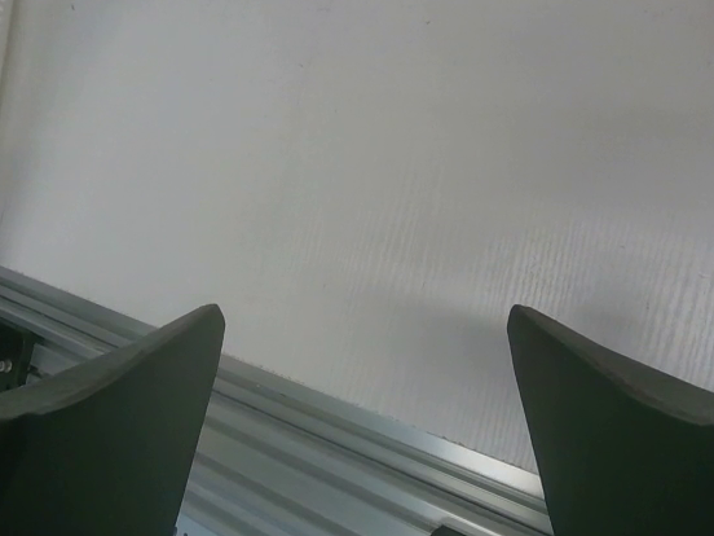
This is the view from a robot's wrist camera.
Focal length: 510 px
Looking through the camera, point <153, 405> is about 4.1 inches away.
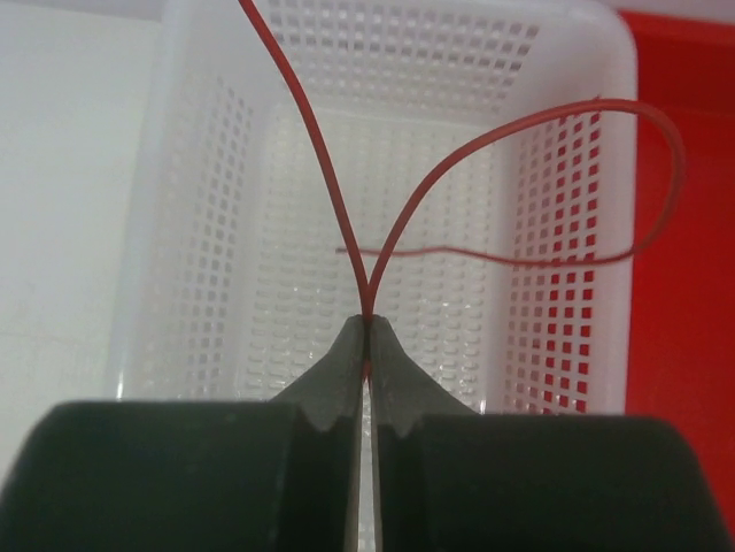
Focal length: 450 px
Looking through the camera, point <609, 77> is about 10.5 inches away.
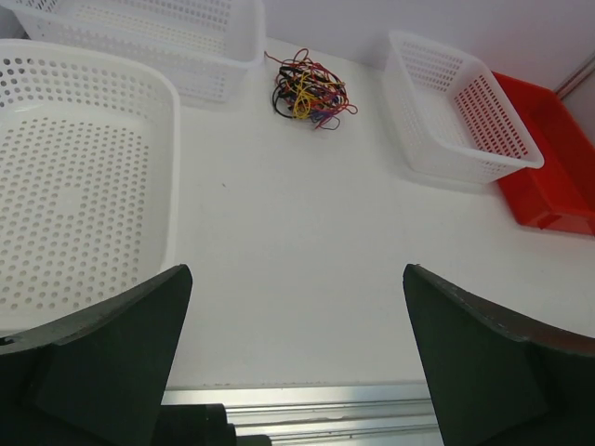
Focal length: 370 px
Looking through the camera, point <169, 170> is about 16.4 inches away.
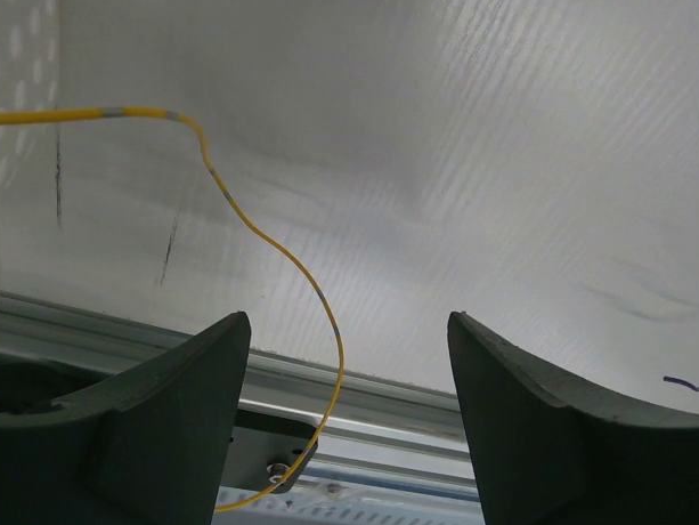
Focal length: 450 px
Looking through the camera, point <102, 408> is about 2.8 inches away.
